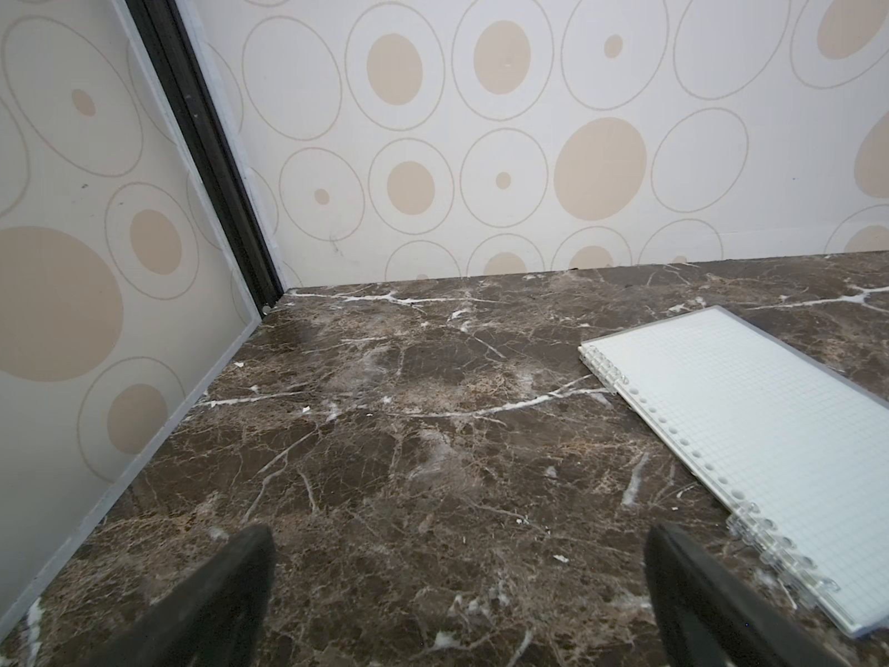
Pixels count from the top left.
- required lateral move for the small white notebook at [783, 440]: right
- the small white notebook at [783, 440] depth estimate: 24 cm
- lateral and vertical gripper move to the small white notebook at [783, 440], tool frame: right by 21 cm / down by 8 cm
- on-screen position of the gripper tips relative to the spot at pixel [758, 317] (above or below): below
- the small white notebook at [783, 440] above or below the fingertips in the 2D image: above
